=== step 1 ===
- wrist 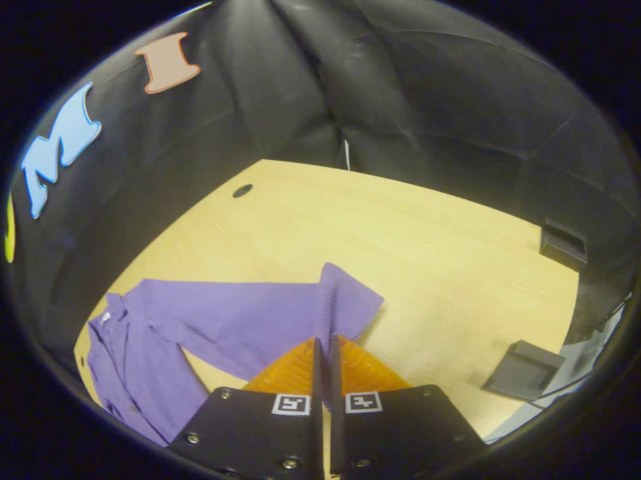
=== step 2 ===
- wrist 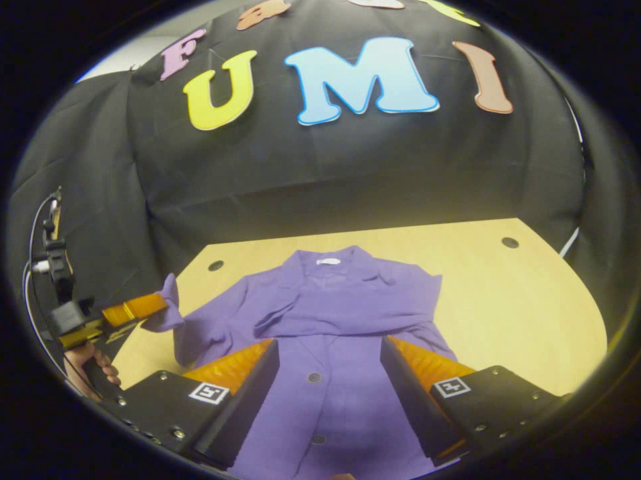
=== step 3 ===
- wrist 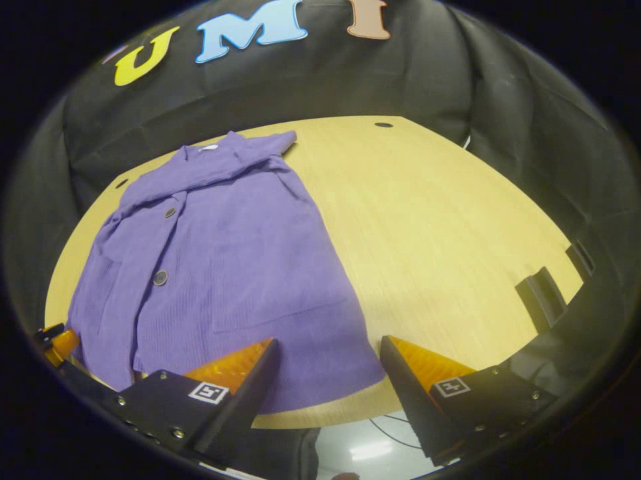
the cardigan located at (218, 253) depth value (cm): 21
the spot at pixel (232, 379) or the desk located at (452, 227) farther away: desk located at (452, 227)
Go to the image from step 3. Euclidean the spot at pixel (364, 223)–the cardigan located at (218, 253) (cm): 17
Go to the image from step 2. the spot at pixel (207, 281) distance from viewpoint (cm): 51
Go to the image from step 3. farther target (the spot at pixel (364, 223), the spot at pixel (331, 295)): spot at pixel (364, 223)
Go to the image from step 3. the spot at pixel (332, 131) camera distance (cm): 47
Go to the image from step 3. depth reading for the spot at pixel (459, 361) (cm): 12
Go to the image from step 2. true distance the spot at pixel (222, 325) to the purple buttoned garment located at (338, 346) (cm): 23
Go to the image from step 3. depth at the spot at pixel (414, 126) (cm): 50
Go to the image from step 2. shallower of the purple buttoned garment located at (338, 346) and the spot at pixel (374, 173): purple buttoned garment located at (338, 346)
